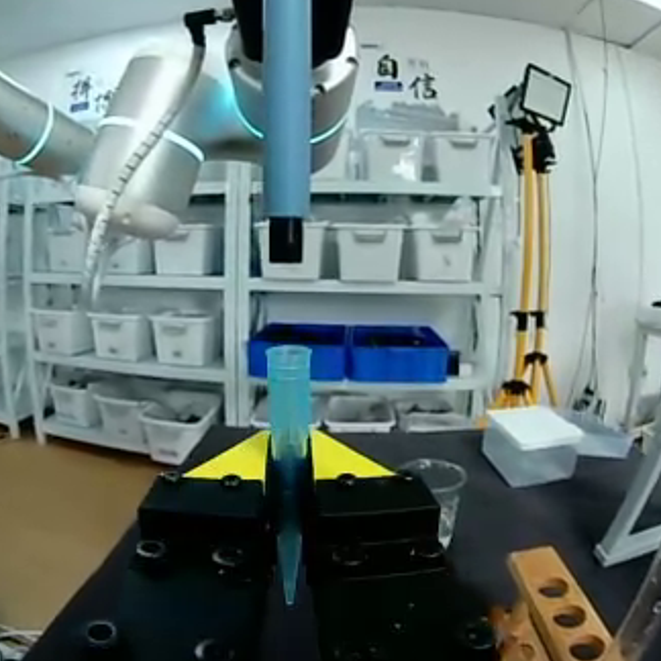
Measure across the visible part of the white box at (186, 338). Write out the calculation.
Real size ≈ 24.8 cm
Opposite edges: (186, 311), (186, 364)
Apparent size = 364 - 311 = 53 px
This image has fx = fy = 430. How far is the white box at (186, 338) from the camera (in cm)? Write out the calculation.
Distance = focal length × real size / apparent size = 430 × 24.8 / 53 = 201.2 cm
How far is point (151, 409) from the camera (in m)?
1.856
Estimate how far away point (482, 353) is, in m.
2.096
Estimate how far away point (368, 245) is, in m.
1.701
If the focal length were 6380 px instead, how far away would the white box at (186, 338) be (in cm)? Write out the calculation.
Distance = focal length × real size / apparent size = 6380 × 24.8 / 53 = 2985.4 cm
